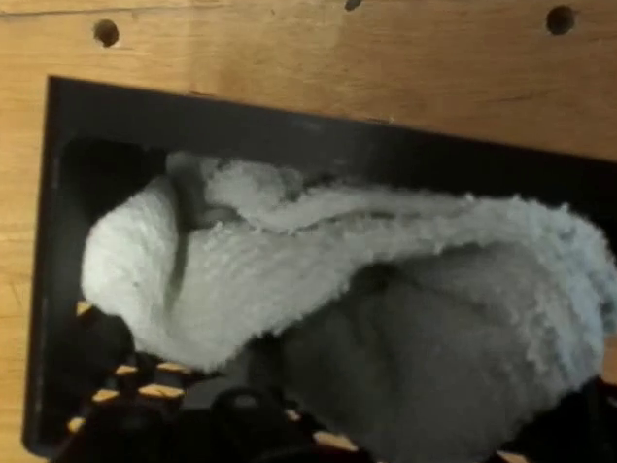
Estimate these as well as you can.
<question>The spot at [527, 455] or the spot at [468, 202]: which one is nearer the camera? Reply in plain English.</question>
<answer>The spot at [468, 202] sits closer.</answer>
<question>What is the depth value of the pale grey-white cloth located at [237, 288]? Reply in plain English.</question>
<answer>I'd say 145 millimetres.</answer>
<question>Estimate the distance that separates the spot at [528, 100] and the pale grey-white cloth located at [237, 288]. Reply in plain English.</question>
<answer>roughly 155 millimetres</answer>
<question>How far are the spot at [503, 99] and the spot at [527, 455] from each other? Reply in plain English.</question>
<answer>Approximately 146 millimetres.</answer>
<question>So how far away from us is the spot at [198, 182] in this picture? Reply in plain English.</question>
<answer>157 millimetres from the camera.</answer>
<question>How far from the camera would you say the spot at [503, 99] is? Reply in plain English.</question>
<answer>That's 258 millimetres.</answer>
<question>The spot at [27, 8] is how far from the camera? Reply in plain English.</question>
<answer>Around 261 millimetres.</answer>
